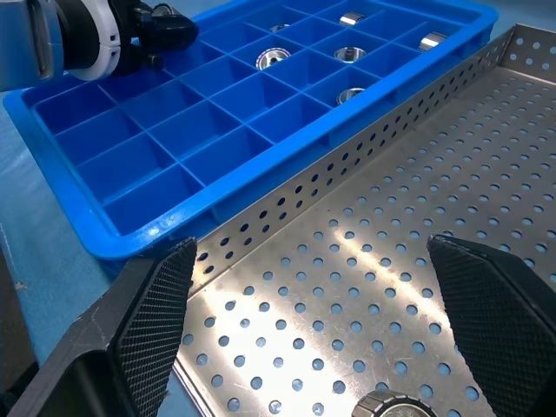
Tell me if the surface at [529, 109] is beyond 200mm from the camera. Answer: Yes.
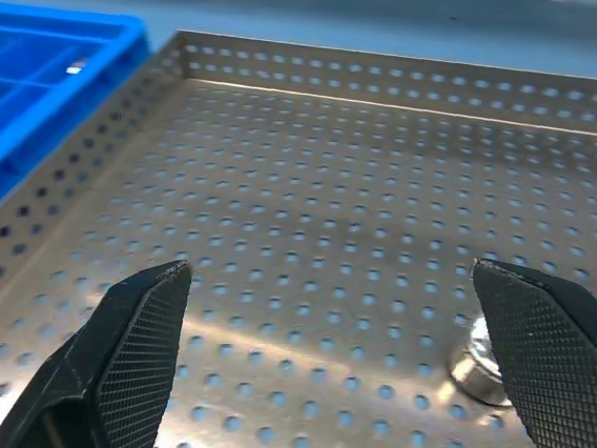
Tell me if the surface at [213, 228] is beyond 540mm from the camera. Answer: No.
